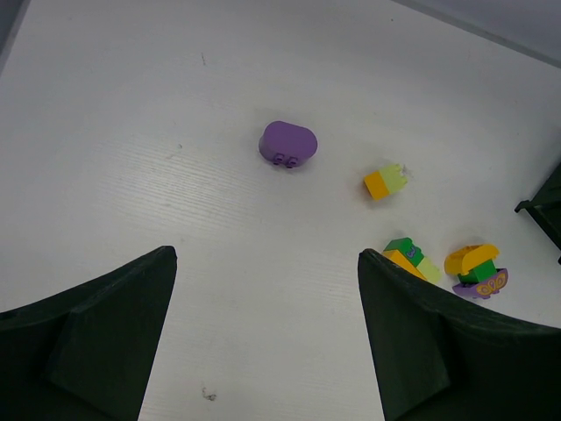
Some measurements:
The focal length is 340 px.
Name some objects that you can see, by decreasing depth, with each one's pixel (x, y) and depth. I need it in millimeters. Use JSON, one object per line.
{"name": "black metal object", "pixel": [544, 208], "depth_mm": 462}
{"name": "orange green purple block", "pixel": [474, 267], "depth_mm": 414}
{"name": "purple toy block", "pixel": [484, 289], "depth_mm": 411}
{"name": "orange and green block", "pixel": [389, 180], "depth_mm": 396}
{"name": "purple toy block", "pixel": [288, 145], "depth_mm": 382}

